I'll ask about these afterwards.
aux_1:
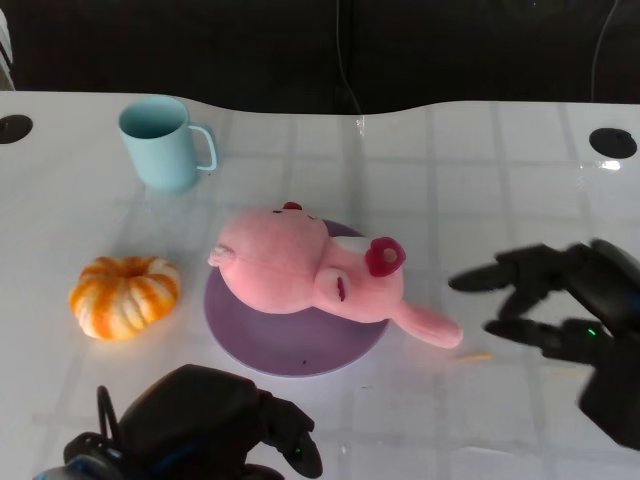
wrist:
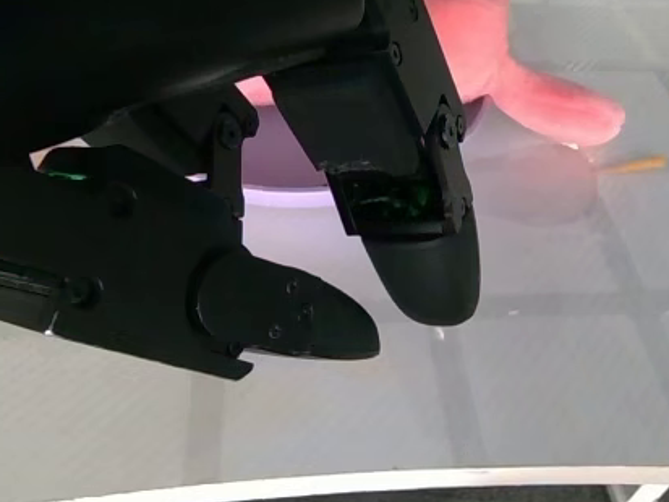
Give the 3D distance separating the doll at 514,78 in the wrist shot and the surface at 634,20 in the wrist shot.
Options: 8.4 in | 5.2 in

8.4 in

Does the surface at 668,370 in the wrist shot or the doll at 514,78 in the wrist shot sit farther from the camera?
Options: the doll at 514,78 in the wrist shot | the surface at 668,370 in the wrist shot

the doll at 514,78 in the wrist shot

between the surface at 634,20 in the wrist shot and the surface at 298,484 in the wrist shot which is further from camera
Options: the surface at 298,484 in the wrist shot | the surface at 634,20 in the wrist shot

the surface at 634,20 in the wrist shot

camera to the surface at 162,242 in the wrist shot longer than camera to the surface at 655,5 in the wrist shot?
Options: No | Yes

No

